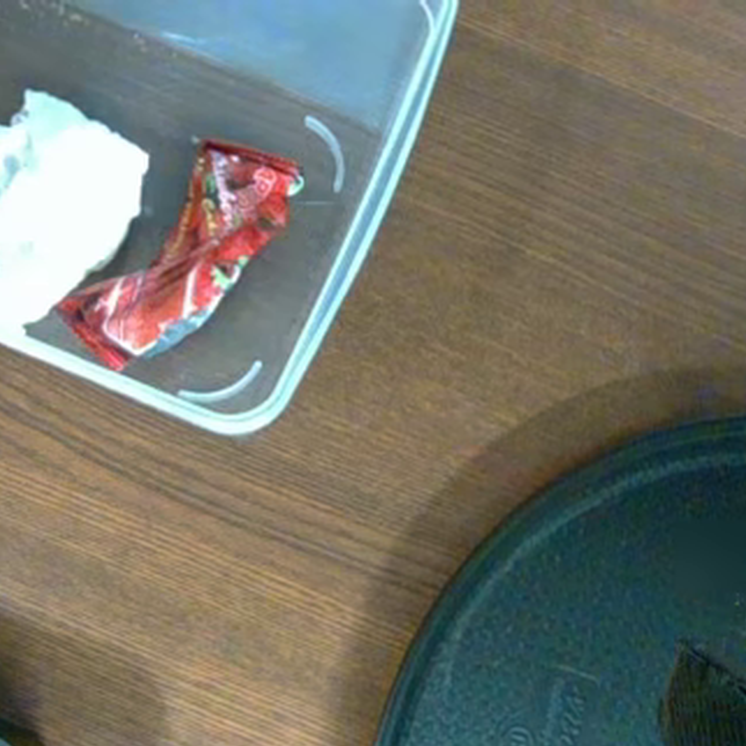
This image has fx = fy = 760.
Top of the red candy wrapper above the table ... 4.0 centimeters
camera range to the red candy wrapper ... 30.8 centimeters
